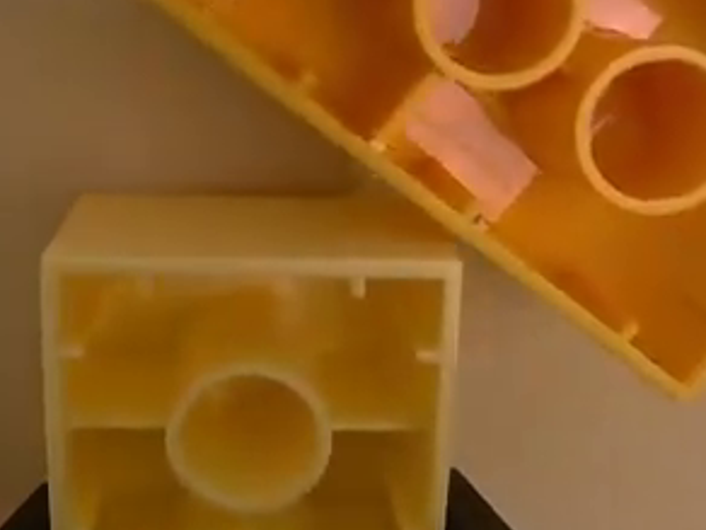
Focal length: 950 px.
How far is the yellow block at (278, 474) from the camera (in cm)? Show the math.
Real size ≈ 3.1 cm
Edges: (49, 474), (446, 474)
Apparent size = 446 - 49 = 397 px
Distance = focal length × real size / apparent size = 950 × 3.1 / 397 = 7.4 cm
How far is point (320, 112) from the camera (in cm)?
7.4
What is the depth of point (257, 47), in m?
0.077
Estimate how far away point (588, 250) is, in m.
0.079
